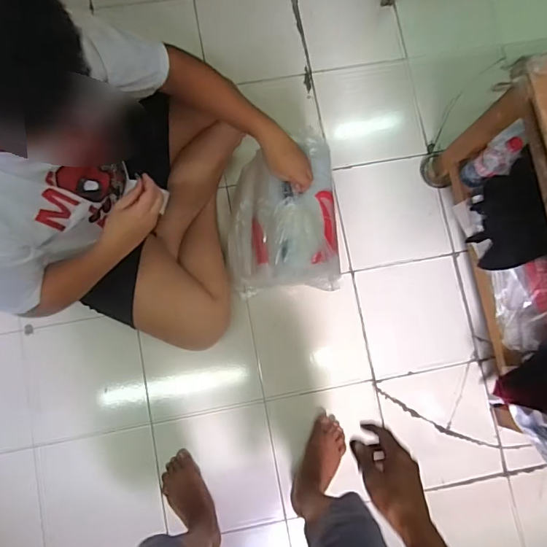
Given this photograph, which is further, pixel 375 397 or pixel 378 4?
pixel 378 4

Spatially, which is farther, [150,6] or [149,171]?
[150,6]

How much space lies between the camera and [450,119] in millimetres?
1262

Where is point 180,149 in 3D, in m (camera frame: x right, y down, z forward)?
(-0.220, -0.293, 1.080)

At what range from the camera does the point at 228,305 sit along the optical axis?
3.525 ft

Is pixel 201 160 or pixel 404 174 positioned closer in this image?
pixel 201 160

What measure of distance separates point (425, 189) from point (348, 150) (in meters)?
0.227

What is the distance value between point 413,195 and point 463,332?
15.09 inches

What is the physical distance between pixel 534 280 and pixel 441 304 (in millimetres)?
238

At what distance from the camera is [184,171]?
3.565 ft

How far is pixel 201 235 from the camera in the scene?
3.732ft

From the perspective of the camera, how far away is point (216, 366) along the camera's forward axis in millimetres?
1187

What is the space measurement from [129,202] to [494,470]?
1.084 meters

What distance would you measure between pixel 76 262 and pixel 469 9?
1245mm

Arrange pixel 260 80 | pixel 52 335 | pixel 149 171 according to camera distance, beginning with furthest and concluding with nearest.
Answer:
pixel 260 80
pixel 52 335
pixel 149 171

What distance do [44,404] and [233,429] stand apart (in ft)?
1.562

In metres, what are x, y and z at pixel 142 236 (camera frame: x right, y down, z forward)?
(-0.228, -0.064, 0.793)

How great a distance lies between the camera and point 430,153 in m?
1.246

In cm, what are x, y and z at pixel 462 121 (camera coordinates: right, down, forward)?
(51.5, -41.4, 124.2)

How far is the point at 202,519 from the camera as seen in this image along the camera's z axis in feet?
3.481

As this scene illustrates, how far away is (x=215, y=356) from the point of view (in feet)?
3.916

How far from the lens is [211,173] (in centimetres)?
109.3

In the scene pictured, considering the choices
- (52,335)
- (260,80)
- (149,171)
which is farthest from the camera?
(260,80)
